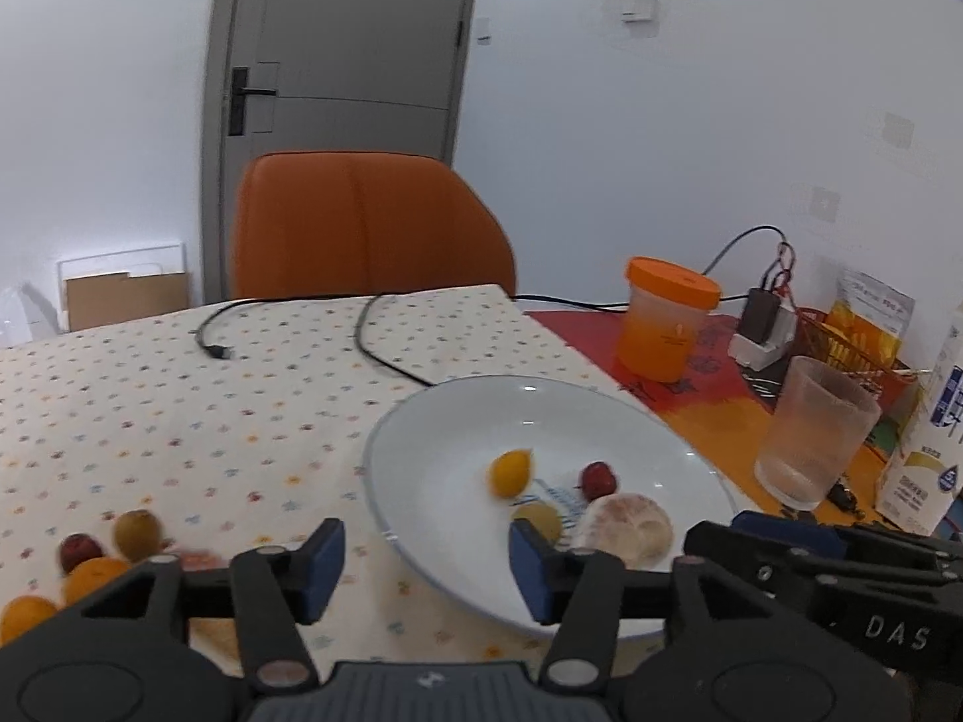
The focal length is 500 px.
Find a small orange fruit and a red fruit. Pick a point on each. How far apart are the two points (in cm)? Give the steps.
Small orange fruit: pixel (508, 472), depth ≈ 27.2 cm
Red fruit: pixel (597, 479), depth ≈ 27.5 cm
Offset in the image plane ≈ 5.4 cm
Depth offset = 27.5 - 27.2 = 0.3 cm
Distance = √(offset in the image plane² + depth offset²) = √(5.4² + 0.3²) = 5.4 cm
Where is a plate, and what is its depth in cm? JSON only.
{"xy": [435, 434], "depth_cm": 29.4}
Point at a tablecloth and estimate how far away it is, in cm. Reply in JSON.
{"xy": [103, 421], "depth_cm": 29.9}
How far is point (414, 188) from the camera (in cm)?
70.5
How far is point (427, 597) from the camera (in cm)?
22.1
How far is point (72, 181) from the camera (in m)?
1.15
